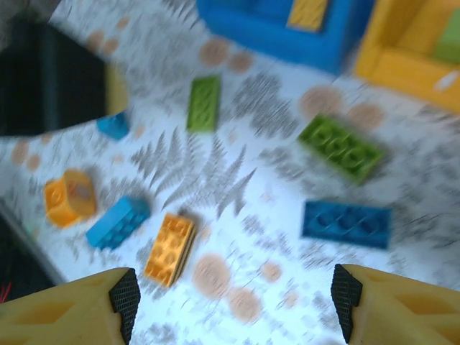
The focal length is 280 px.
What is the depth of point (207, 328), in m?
0.253
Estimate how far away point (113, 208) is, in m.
0.286
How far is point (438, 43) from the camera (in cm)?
21.9
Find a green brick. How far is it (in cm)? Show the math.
Location: (347, 152)
Endpoints: (309, 125), (372, 169)
Span in pixels = sqrt((372 - 309)^2 + (169 - 125)^2) = 77 px
Physical span: about 6.3 cm
Distance from the camera = focal length * physical span / span in pixels = 280 * 6.3 / 77 = 22.9 cm
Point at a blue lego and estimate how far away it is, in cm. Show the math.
Location: (126, 215)
Endpoints: (93, 246), (143, 200)
Span in pixels = sqrt((143 - 93)^2 + (246 - 200)^2) = 68 px
Physical span: about 6.8 cm
Distance from the camera = focal length * physical span / span in pixels = 280 * 6.8 / 68 = 28.0 cm
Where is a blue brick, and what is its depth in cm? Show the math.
Location: (113, 126)
Endpoints: (101, 131), (127, 124)
Span in pixels = sqrt((127 - 101)^2 + (131 - 124)^2) = 27 px
Physical span: about 3.2 cm
Distance from the camera = focal length * physical span / span in pixels = 280 * 3.2 / 27 = 33.2 cm
